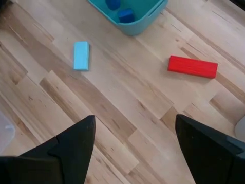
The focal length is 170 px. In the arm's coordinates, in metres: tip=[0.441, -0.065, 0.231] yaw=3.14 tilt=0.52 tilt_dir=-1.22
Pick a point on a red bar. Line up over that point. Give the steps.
Red bar: at (192, 66)
Going straight down, the gripper lands at: (150, 116)
Offset right in the image ≈ 0.084 m
Offset up in the image ≈ 0.097 m
Image right, in the arm's axes = (cos(yaw), sin(yaw)) = (cos(3.14), sin(3.14)) = (-1.000, 0.002)
Image up, in the arm's axes = (-sin(yaw), cos(yaw)) = (-0.002, -1.000)
Move = offset right * image right + offset up * image up = 0.084 * (-1.000, 0.002) + 0.097 * (-0.002, -1.000) = (-0.084, -0.097) m
New position = tip + move = (0.441, -0.065) + (-0.084, -0.097) = (0.357, -0.162) m
Length of the move = sqrt((-0.084)^2 + (-0.097)^2) = 0.128 m
Lined up before moving (within 0.02 m)? 0.128 >= 0.02, so no
